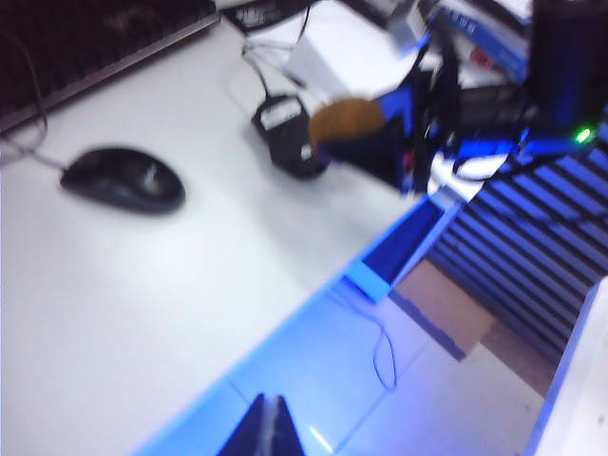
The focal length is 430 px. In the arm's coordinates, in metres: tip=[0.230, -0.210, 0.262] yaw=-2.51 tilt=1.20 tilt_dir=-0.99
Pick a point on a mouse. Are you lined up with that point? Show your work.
Mouse: at (125, 178)
Spot straight below the gripper: below the picture
Offset right in the picture ≈ -0.136 m
Offset up in the picture ≈ 0.248 m
Picture right, in the arm's axes = (cos(yaw), sin(yaw)) = (cos(-2.51), sin(-2.51)) = (-0.807, -0.590)
Picture up, in the arm's axes = (-sin(yaw), cos(yaw)) = (0.590, -0.807)
Move = offset right * picture right + offset up * picture up = -0.136 * (-0.807, -0.590) + 0.248 * (0.590, -0.807) = (0.256, -0.120) m
New position = tip + move = (0.230, -0.210) + (0.256, -0.120) = (0.486, -0.330) m
Distance to move = sqrt(0.256^2 + (-0.120)^2) = 0.283 m
Lined up (within 0.02 m)? 0.283 >= 0.02, so no
